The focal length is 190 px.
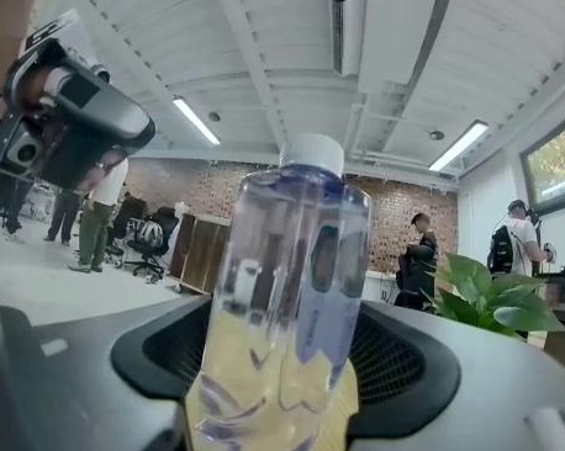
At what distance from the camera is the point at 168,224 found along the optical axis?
2.883 m

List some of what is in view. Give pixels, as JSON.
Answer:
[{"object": "bottle", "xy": [283, 323]}]

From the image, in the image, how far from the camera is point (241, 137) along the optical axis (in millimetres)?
3684

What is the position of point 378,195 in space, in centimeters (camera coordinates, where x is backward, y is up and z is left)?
(-317.5, 53.6, -174.2)

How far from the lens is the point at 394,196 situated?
10.217ft

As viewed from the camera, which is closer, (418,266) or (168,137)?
(418,266)

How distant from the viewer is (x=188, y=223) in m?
2.364

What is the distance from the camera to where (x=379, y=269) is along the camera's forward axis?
2.956 m

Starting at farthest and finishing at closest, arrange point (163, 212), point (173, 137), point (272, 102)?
point (173, 137), point (163, 212), point (272, 102)

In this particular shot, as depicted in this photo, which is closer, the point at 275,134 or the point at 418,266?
the point at 418,266

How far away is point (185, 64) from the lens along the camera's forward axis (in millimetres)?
1882

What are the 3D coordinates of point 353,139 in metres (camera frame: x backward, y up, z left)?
(-2.560, 1.279, -1.074)

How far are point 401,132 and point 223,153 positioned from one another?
352.7cm

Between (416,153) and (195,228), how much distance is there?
3.746 m

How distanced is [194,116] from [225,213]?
6.220 feet

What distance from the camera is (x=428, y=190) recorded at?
3.005 metres

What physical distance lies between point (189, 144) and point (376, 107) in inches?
165.53

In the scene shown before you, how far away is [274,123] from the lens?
2.821 m
